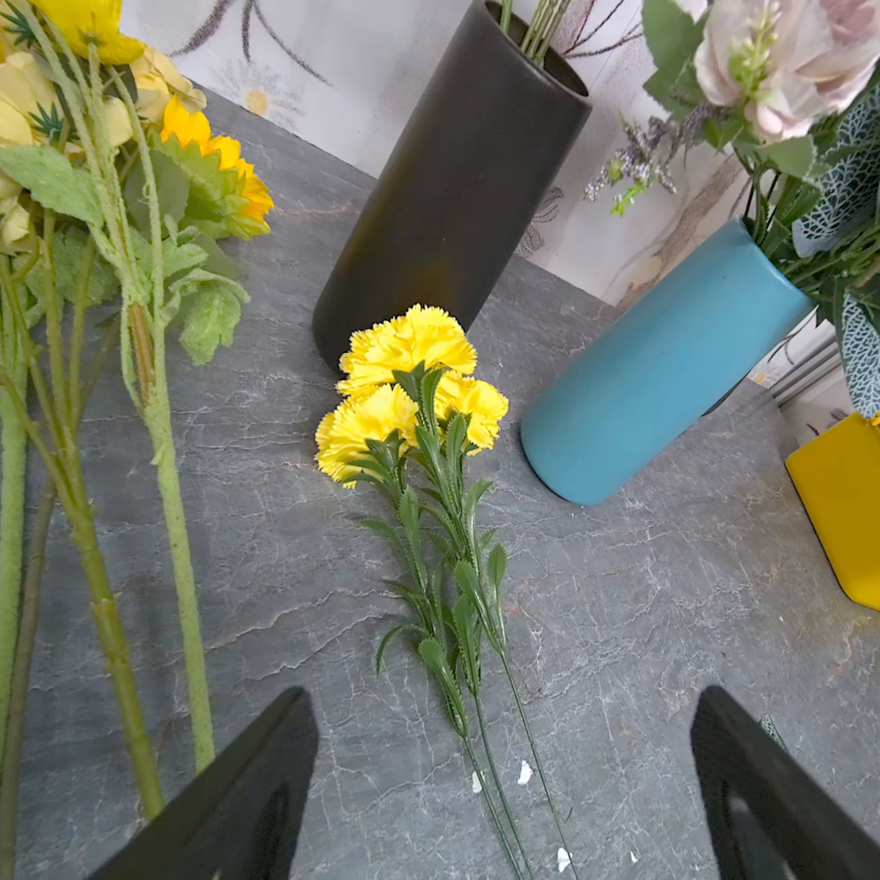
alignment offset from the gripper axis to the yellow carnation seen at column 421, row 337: 40 mm to the left; 14 mm up
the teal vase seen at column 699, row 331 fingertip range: 253 mm
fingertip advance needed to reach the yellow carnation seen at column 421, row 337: 191 mm
